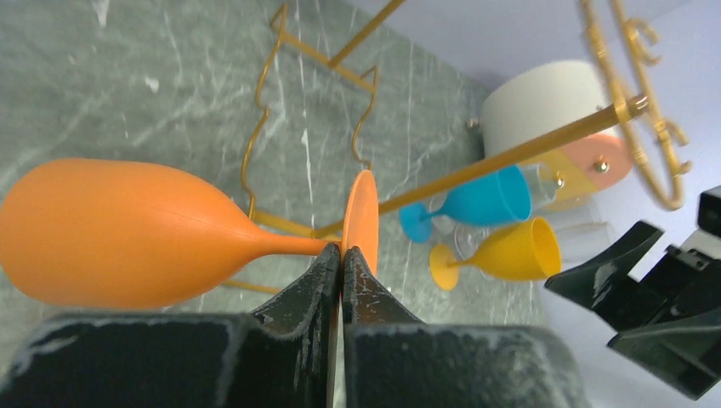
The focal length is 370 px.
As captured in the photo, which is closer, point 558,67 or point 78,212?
point 78,212

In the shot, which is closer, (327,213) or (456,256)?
(327,213)

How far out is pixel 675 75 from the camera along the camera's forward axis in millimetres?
707

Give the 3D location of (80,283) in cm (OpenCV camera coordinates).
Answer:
(-12.6, 3.5, 16.4)

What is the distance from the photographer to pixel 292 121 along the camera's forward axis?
0.460m

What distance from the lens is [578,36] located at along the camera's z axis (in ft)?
2.524

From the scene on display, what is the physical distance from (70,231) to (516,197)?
46.4cm

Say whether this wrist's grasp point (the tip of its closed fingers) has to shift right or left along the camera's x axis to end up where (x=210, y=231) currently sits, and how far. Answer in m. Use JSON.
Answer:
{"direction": "left", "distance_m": 0.063}

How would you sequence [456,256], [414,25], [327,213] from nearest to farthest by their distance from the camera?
[327,213] → [456,256] → [414,25]

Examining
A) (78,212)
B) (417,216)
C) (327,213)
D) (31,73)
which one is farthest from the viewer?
(417,216)

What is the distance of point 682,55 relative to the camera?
0.703 m

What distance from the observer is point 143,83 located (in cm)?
34.8

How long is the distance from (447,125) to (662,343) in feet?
1.745

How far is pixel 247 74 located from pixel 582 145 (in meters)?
0.518

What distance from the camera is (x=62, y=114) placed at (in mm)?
297

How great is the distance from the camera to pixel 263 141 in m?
0.423

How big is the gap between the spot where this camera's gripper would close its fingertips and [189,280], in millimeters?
78

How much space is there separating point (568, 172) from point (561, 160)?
0.136 ft

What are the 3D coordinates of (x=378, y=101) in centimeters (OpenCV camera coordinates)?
(3.1, -16.9, 59.3)

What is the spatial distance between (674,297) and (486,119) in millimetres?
493

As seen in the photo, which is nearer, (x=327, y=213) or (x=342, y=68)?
(x=327, y=213)

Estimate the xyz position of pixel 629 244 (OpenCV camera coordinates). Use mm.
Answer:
(252, 35, 339)

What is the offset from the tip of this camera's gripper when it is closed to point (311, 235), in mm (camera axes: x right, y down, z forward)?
(-45, 13, 240)

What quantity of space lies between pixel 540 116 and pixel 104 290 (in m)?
0.645

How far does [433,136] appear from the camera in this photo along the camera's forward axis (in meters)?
0.677

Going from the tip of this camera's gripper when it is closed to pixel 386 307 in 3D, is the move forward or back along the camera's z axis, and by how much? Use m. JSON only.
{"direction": "back", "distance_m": 0.066}

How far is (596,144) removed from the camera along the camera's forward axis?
22.85 inches
